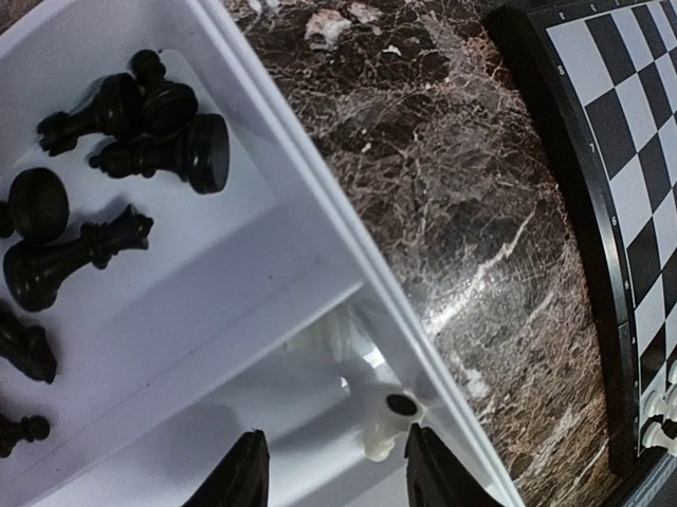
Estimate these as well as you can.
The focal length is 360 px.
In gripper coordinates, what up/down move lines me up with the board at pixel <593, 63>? 0.115 m up.
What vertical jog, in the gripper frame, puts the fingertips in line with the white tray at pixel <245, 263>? 0.046 m up.
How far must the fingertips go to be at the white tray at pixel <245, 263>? Around 0.057 m.
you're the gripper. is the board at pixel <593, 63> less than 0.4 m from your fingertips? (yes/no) Yes.
